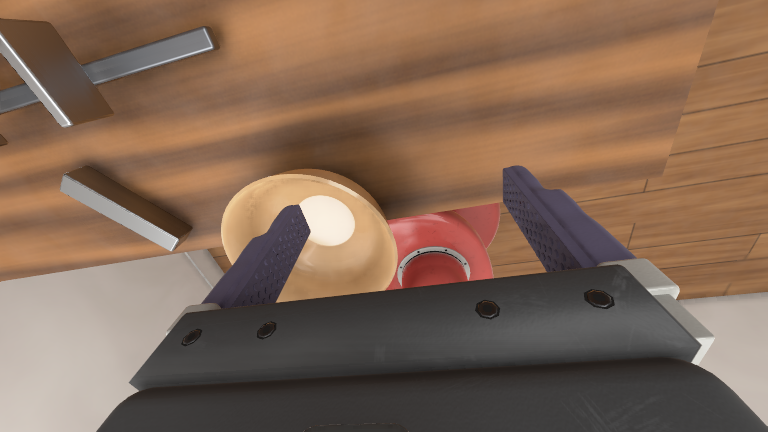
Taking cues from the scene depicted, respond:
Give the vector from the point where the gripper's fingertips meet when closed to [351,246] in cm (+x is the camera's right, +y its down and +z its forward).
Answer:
(-3.6, 3.4, 8.6)

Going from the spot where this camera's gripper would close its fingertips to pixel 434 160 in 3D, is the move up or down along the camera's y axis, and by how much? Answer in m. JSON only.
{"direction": "up", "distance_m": 0.034}

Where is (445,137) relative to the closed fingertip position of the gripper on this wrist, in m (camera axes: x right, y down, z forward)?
(0.036, -0.048, 0.041)

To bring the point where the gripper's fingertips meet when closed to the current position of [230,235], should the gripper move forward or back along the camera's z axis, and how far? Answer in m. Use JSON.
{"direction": "forward", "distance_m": 0.040}

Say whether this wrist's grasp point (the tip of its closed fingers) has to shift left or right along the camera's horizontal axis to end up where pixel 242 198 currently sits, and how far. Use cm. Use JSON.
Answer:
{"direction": "left", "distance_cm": 9.8}

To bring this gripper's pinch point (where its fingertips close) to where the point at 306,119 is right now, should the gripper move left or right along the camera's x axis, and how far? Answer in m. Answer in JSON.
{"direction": "left", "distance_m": 0.062}

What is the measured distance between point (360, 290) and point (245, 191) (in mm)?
115

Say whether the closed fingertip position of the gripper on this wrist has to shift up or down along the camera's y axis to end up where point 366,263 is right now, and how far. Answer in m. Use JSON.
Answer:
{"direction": "down", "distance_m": 0.048}

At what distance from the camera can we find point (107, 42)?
0.175 m

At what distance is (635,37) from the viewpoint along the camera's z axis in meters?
0.157

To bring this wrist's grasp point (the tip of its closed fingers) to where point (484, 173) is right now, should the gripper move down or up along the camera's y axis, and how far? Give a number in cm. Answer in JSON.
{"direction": "up", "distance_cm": 2.5}

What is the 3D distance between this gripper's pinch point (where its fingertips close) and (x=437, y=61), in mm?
93

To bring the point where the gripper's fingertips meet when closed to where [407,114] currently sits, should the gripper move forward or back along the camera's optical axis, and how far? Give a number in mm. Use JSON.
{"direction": "forward", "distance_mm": 35}

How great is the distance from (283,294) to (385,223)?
11.4 centimetres

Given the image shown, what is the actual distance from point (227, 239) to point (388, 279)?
0.117 metres

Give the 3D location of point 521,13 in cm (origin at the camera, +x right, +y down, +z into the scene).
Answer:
(7.8, -11.4, 15.5)

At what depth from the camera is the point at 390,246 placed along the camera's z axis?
188 mm

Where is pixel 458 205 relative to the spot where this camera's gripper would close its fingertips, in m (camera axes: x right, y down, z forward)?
(0.053, -0.001, 0.070)

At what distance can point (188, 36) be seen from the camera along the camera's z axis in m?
0.157

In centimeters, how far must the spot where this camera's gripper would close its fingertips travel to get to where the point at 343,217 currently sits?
8.5
